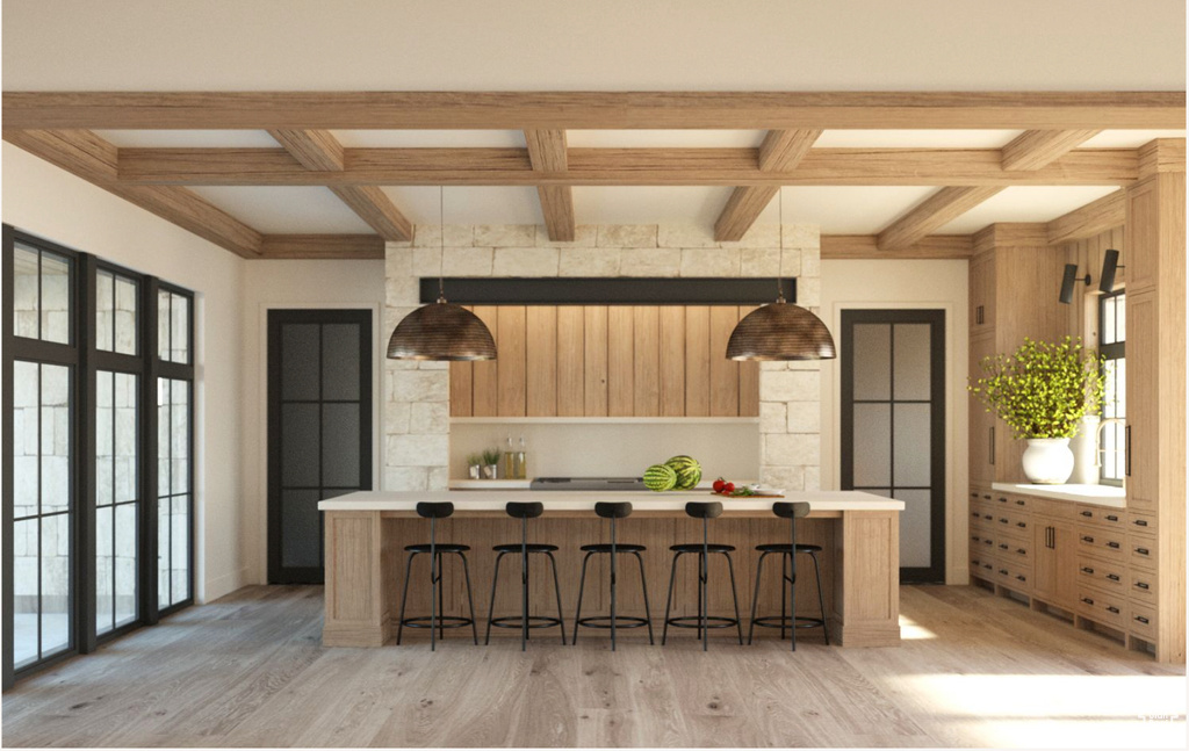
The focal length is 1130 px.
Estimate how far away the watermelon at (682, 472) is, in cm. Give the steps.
Edges: (665, 465), (700, 465)
True size ≈ 23.6 cm
Size in pixels = 700 - 665 = 35 px
Depth = focal length * true size / size in pixels = 1130 * 23.6 / 35 = 761.9 cm
